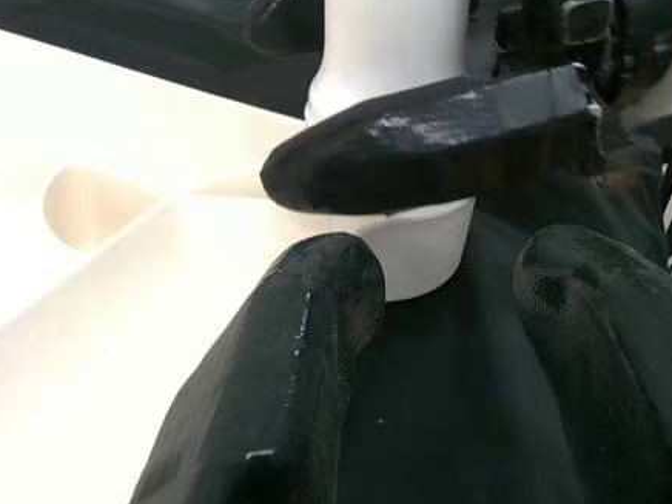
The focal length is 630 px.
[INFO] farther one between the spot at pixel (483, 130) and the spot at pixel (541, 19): spot at pixel (541, 19)
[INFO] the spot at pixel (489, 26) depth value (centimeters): 17.2
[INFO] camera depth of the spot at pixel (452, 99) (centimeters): 11.6
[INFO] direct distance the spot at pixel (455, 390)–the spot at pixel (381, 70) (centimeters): 10.4
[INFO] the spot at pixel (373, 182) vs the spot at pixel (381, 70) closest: spot at pixel (373, 182)
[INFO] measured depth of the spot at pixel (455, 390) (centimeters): 20.3
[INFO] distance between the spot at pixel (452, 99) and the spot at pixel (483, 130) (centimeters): 0.8
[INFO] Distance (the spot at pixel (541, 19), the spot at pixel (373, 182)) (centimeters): 6.6
